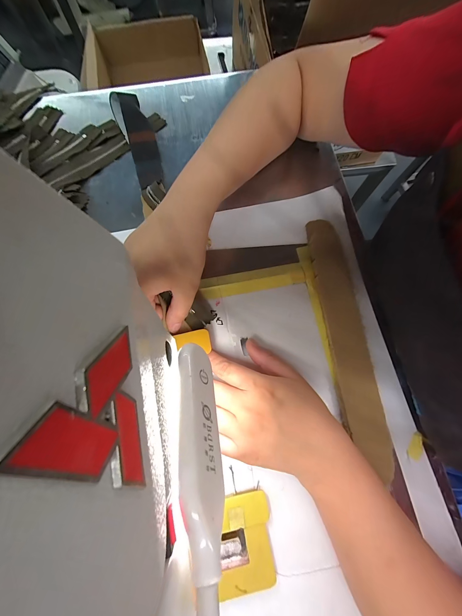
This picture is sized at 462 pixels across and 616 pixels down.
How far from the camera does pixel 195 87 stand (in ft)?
1.120

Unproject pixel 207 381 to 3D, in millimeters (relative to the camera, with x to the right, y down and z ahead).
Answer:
(-15, 45, 151)

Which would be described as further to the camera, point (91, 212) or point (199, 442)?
point (91, 212)

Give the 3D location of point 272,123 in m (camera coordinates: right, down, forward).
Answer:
(0.045, -0.199, 0.264)

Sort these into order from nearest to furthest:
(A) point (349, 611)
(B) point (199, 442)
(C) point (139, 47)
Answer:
1. (B) point (199, 442)
2. (A) point (349, 611)
3. (C) point (139, 47)

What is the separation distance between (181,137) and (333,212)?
0.217 meters

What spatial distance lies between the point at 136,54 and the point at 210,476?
0.984m

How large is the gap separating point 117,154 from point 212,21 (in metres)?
2.303

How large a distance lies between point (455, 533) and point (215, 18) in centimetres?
268.0

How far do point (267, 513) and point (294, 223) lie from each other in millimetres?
297

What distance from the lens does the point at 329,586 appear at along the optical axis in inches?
8.21

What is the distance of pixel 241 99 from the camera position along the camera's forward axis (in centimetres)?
23.8

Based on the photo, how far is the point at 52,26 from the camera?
4.594 ft

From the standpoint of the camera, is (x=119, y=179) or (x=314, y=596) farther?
(x=119, y=179)

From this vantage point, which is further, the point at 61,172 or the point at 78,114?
the point at 78,114

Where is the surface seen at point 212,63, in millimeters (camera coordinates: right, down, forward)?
(-57, -744, 742)

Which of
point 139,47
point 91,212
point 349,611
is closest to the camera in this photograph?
point 349,611

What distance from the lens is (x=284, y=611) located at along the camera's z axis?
0.204 metres

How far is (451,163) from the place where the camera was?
18.3 cm

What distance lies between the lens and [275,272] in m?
0.276

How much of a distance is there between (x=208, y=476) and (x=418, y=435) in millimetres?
234

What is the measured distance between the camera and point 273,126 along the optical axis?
266 mm

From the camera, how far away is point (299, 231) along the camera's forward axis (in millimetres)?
289
